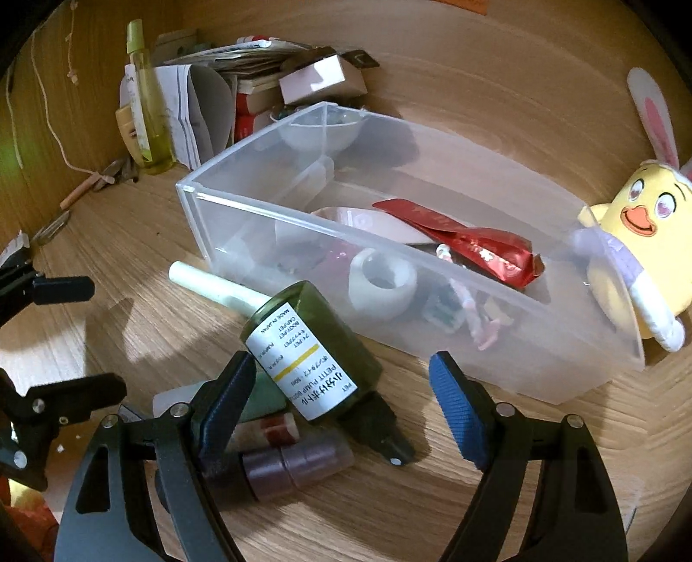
the white tape roll at (383,285) z-depth = 11 cm
measured depth of the red foil packet at (467,245) = 16 cm
closer to viewer point (442,504) vs point (535,109) = Point (442,504)
